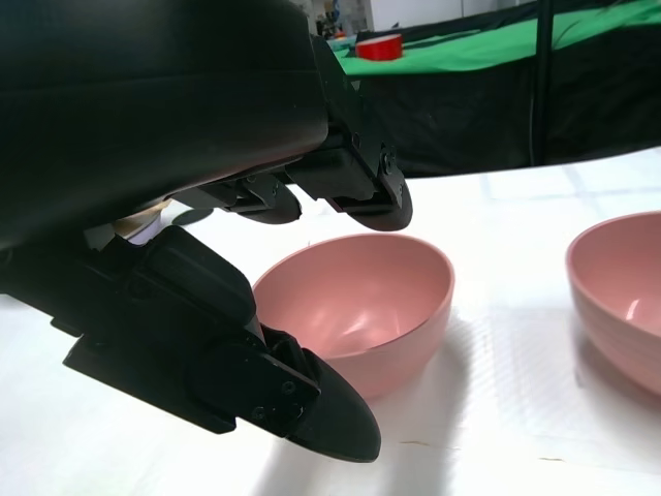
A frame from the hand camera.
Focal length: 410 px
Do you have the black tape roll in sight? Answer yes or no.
No

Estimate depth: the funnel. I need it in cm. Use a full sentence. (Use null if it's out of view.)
null

